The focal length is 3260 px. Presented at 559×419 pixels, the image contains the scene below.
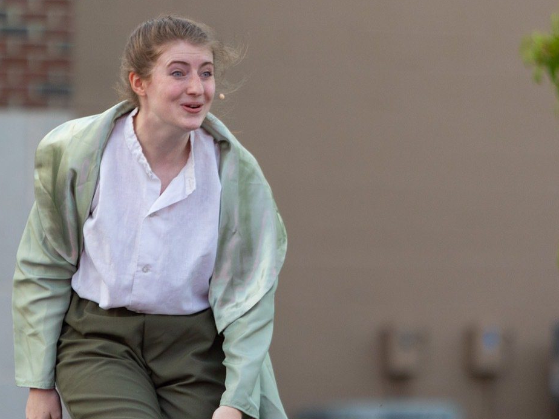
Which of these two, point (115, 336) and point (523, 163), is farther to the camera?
point (523, 163)

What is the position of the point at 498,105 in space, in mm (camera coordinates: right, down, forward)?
(1505, -714, 22441)

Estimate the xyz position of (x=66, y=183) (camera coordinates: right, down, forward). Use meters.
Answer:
(-0.53, -0.06, 8.14)

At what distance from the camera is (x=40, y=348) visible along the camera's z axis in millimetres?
8217

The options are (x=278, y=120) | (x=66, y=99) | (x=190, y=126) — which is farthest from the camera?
(x=278, y=120)

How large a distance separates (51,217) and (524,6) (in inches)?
573

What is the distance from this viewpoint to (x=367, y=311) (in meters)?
22.0

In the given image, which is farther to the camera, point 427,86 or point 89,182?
point 427,86

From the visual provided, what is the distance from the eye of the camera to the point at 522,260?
22.5m

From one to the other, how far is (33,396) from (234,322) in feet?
1.83

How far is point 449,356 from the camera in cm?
2231

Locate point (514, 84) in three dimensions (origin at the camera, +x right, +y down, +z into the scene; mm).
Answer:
(1617, -862, 22506)

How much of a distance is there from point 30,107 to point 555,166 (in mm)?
5729

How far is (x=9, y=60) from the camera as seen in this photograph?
17.9m

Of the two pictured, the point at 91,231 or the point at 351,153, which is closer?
the point at 91,231

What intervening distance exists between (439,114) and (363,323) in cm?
152

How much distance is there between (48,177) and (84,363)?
476 mm

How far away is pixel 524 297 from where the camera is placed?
22.6 meters

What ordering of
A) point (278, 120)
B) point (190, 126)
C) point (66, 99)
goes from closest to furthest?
1. point (190, 126)
2. point (66, 99)
3. point (278, 120)

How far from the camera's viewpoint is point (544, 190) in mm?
22653

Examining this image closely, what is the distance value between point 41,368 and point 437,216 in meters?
14.1

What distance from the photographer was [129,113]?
8360mm

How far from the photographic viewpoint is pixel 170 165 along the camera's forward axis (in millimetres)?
8238
